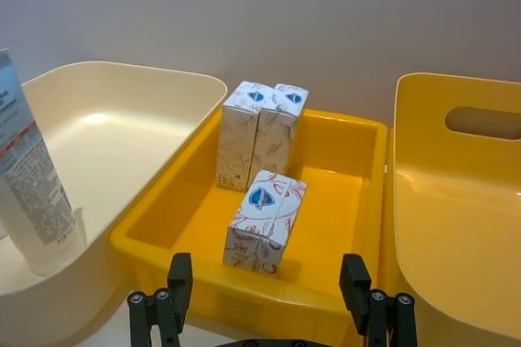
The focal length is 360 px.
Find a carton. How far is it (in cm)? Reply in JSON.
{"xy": [260, 227], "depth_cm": 21.0}
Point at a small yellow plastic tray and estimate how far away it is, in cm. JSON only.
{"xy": [183, 213], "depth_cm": 34.1}
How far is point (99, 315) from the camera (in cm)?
27.7
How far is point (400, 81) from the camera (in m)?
0.35
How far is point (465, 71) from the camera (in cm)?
35.6
